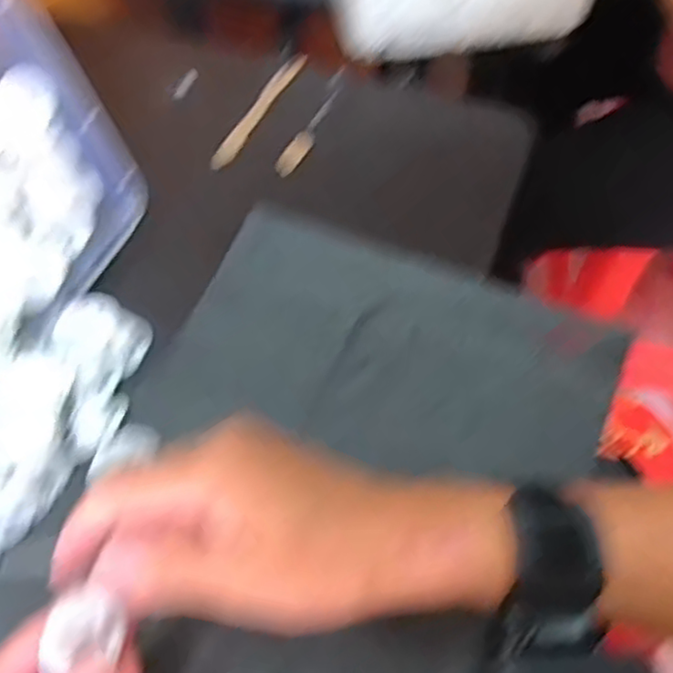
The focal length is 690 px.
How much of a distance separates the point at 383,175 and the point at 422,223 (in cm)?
5.5

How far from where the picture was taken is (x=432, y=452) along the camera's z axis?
386 millimetres

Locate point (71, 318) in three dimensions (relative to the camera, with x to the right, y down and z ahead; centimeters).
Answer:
(-15.7, -1.1, 40.8)

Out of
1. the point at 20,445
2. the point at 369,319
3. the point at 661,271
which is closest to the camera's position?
the point at 20,445

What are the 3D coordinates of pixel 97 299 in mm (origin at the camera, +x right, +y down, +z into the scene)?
(-146, -22, 419)

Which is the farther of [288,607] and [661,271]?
[661,271]

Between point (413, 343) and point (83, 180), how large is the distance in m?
0.233

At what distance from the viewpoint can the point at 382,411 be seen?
0.397m

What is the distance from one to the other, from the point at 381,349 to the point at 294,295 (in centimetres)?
6.7

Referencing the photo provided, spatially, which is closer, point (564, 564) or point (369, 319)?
point (564, 564)

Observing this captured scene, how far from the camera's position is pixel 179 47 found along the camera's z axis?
75.8 centimetres

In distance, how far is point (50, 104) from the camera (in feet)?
1.363

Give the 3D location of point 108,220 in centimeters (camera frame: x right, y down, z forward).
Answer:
(-15.0, -7.7, 45.3)

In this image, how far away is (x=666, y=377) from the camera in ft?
3.739

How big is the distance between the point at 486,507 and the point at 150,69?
674mm

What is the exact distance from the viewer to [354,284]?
0.427 metres

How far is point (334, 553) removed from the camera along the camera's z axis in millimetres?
242

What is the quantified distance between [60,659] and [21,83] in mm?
319

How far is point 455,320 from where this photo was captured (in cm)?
40.6

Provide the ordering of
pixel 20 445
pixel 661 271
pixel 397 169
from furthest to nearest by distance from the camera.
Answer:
pixel 661 271 → pixel 397 169 → pixel 20 445

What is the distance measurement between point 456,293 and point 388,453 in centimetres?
10.4

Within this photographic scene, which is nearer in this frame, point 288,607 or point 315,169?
point 288,607

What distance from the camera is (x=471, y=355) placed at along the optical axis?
39.9cm
